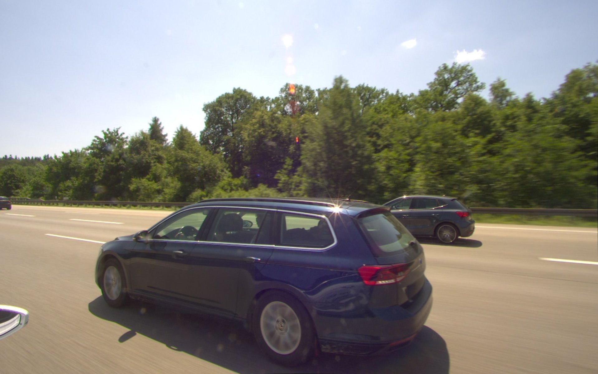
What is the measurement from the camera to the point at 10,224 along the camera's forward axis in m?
15.6

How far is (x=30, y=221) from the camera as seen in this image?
17.7 m

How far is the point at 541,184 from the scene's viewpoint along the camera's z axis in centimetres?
2020

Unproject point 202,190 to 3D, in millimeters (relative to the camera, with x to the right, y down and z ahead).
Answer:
(-13129, -329, 41526)

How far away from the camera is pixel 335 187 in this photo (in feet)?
94.4

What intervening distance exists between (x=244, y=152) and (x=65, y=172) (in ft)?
118

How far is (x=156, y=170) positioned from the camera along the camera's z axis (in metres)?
43.7

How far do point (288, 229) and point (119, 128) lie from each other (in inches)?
2472

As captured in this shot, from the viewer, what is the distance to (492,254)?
773cm

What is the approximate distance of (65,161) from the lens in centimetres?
5623

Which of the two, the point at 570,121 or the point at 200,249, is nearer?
the point at 200,249

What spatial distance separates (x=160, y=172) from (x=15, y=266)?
38.8 metres

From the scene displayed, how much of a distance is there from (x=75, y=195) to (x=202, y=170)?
27.9m

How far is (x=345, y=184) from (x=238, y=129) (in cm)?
2787

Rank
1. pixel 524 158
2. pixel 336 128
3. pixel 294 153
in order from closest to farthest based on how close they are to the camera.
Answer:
pixel 524 158, pixel 336 128, pixel 294 153

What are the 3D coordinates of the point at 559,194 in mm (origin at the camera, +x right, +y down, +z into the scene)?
(17886, 122, 21005)

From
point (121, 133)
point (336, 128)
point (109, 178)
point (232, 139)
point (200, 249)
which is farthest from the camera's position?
point (121, 133)

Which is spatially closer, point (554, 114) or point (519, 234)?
point (519, 234)

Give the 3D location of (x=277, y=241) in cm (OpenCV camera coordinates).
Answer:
(-20, 44, 286)

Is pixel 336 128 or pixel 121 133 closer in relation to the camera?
pixel 336 128

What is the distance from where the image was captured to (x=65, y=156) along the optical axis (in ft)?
191

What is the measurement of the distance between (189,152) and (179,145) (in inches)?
141

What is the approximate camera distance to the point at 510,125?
31.1 meters
